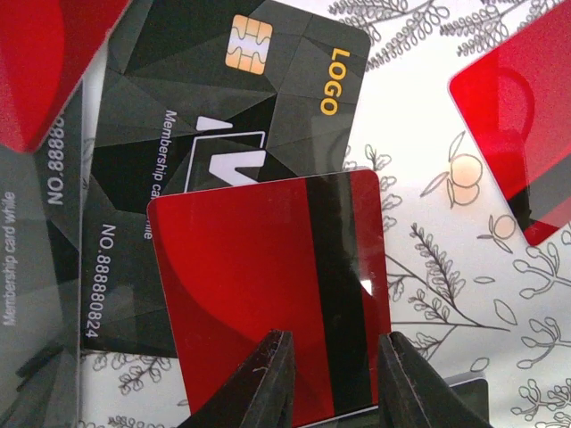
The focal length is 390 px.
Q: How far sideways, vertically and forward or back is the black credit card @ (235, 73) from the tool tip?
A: Looks like 2.3 centimeters left, 6.3 centimeters up and 1.8 centimeters forward.
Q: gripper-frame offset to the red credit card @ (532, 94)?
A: The hand-frame displacement from the fingertips to the red credit card @ (532, 94) is 5.1 centimeters right, 5.7 centimeters up and 3.4 centimeters forward.
